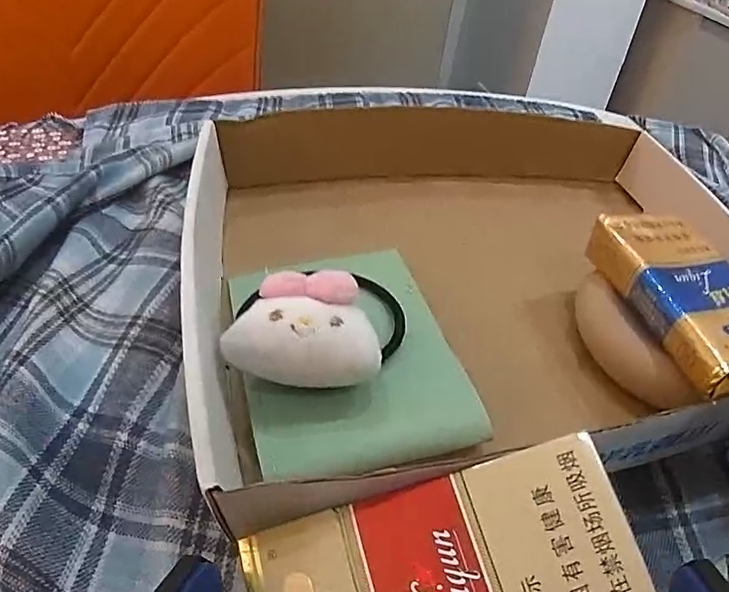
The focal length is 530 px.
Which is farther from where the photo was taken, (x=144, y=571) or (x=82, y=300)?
(x=82, y=300)

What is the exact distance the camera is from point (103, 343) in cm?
18.5

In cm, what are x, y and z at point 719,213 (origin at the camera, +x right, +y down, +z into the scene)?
(17.5, -5.1, 22.4)

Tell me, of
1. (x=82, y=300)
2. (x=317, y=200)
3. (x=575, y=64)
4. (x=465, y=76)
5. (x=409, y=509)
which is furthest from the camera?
(x=465, y=76)

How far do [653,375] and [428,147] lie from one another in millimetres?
159

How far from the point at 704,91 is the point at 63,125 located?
4.810 ft

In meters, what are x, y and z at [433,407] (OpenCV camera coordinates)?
(0.021, 0.034, 0.156)

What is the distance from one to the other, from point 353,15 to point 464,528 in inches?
37.97

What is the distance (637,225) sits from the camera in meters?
0.199

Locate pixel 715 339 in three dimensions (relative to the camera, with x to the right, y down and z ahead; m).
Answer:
(0.118, 0.010, 0.151)

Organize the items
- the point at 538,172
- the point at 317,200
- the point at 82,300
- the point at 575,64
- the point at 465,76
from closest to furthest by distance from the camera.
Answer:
1. the point at 82,300
2. the point at 317,200
3. the point at 538,172
4. the point at 575,64
5. the point at 465,76

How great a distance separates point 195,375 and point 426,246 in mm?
133

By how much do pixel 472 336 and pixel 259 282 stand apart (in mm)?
84

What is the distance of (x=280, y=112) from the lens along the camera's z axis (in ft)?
0.778

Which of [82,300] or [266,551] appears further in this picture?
[82,300]

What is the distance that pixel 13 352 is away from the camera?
0.165 metres

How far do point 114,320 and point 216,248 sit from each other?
0.162ft

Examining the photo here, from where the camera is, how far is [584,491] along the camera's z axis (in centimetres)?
10.2

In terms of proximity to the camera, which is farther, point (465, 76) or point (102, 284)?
point (465, 76)

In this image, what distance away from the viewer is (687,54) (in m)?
1.075

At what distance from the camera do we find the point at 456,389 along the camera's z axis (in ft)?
0.532

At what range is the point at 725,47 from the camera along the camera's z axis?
41.55 inches

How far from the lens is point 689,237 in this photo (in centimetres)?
19.8
